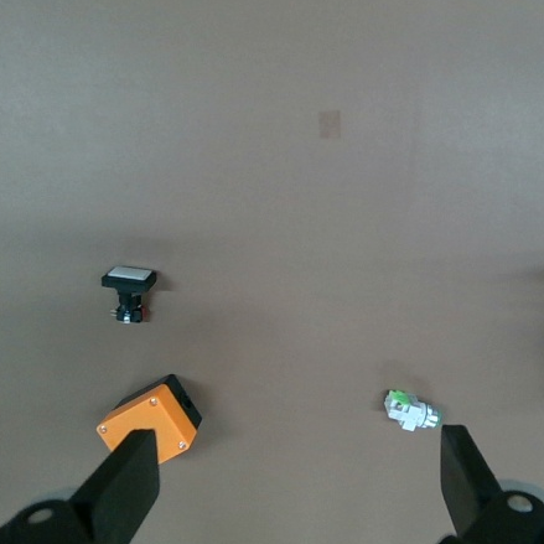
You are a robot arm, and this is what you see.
How far ahead along the tool axis is the orange box at (151, 418) from the TCP?
Answer:
34 centimeters
Could you work out how far sideways the hand must move to line up with the orange box at (151, 418)?
Answer:
19 centimeters left
